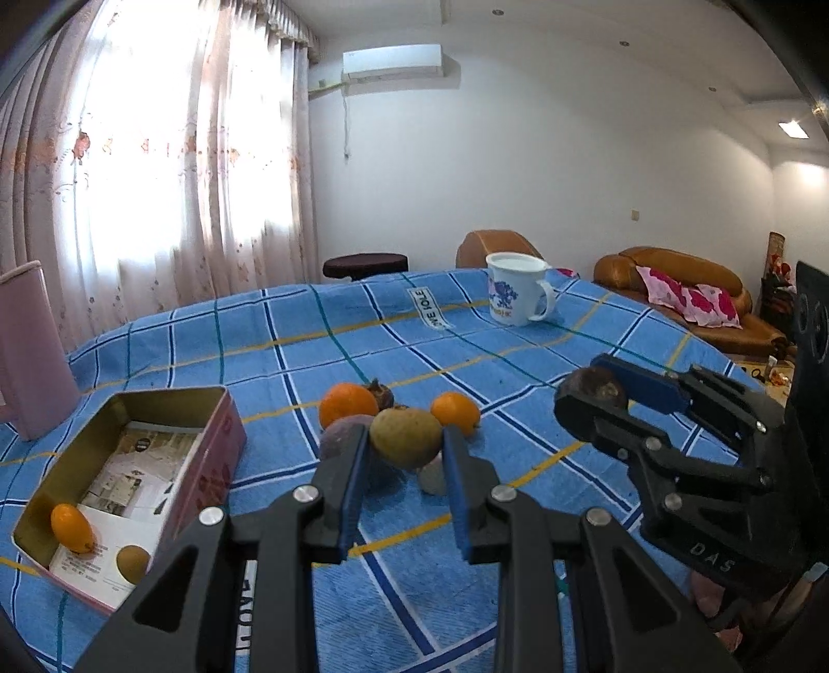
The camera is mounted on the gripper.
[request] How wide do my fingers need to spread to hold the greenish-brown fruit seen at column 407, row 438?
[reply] The real-world width of the greenish-brown fruit seen at column 407, row 438 is close to 26 millimeters.
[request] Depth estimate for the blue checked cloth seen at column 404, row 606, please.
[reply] Along the camera's viewing axis, the blue checked cloth seen at column 404, row 606 is 119 millimeters out.
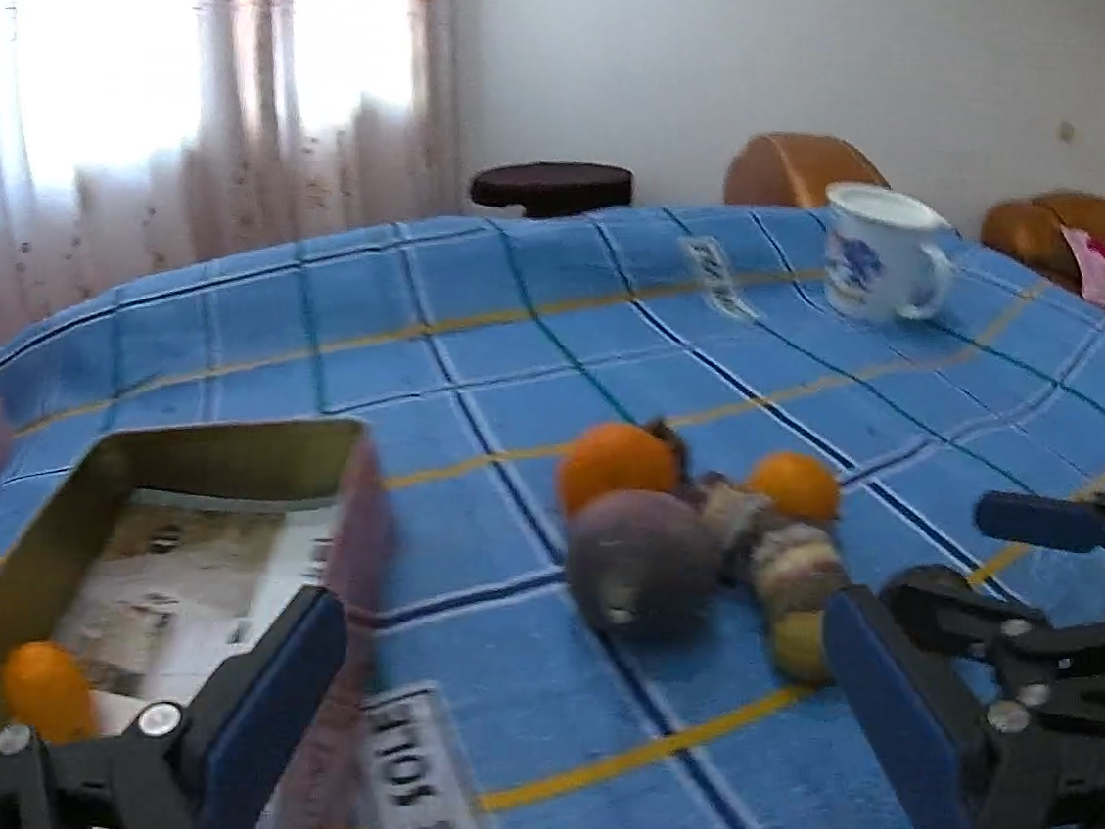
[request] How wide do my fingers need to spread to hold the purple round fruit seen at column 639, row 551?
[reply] The real-world width of the purple round fruit seen at column 639, row 551 is close to 48 millimeters.
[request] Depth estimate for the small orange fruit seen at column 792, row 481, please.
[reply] Along the camera's viewing axis, the small orange fruit seen at column 792, row 481 is 227 millimeters out.
